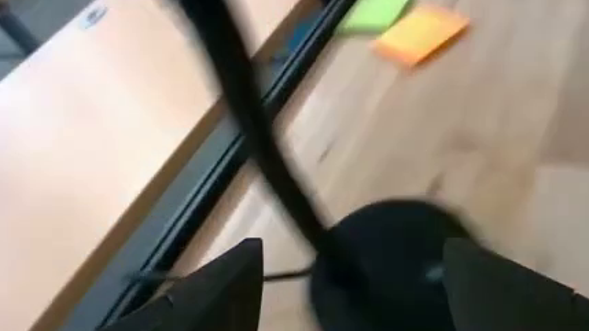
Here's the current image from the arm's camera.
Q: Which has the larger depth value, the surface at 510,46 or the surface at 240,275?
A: the surface at 510,46
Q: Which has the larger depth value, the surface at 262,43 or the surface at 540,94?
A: the surface at 262,43
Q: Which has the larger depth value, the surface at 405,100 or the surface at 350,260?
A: the surface at 405,100
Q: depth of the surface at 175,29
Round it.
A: 33 inches
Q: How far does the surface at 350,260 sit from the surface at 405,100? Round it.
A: 8 inches
